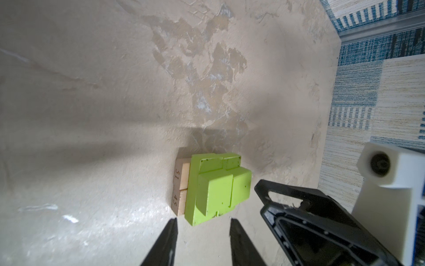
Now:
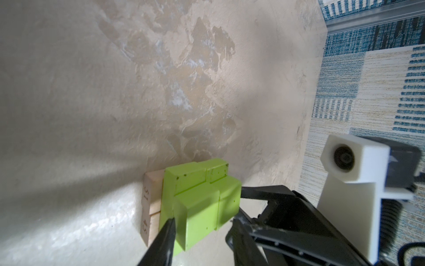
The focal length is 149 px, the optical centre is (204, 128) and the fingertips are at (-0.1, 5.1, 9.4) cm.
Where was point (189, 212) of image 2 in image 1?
[210, 185]
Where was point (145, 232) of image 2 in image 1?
[175, 205]
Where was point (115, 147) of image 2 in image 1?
[158, 137]
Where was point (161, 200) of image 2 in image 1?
[188, 179]
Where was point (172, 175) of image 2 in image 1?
[197, 159]
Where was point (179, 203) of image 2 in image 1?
[203, 179]
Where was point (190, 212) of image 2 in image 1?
[210, 185]
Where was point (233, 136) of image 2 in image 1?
[246, 137]
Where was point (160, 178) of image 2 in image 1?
[188, 162]
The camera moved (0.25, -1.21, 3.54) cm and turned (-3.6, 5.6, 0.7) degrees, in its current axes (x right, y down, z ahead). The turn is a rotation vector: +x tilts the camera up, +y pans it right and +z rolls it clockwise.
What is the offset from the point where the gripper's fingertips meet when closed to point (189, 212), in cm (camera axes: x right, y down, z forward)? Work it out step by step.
Same point in image 1: (210, 185)
Lens distortion: small
Corrected for the turn = (210, 185) rotated by (3.6, -5.6, -0.7) degrees = (196, 175)
Shift in y = 175 - 212 = -37 px
Pixels from centre = 175 - 128 = 47 px
Depth = (focal length * move down - pixels from centre * move ahead) / shift = (149 * (-1.21) - 47 * 3.54) / (-37) = (-180.29 - 166.38) / (-37) = -346.67 / (-37) = 9.4 cm
Right of the camera ~ -0.9 cm
Down from the camera ~ 4.9 cm
From the fingertips = (right, down, depth) - fingertips = (-0.9, 4.9, 9.4) - (-0.1, 5.1, 9.4) = (-0.8, -0.2, 0.0) cm
Between the fingers? yes
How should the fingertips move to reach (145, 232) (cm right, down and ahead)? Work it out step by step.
Same point in image 1: (175, 205)
Lens distortion: small
Corrected for the turn = (175, 205) rotated by (3.6, -5.6, -0.7) degrees = (162, 196)
Shift in y = 196 - 232 = -36 px
Pixels from centre = 196 - 128 = 68 px
Depth = (focal length * move down - pixels from centre * move ahead) / shift = (149 * (-1.21) - 68 * 3.54) / (-36) = (-180.29 - 240.72) / (-36) = -421.01 / (-36) = 11.7 cm
Right of the camera ~ -4.6 cm
Down from the camera ~ 7.7 cm
From the fingertips = (right, down, depth) - fingertips = (-4.6, 7.7, 11.7) - (-0.1, 5.1, 9.4) = (-4.5, 2.6, 2.3) cm
Between the fingers? no
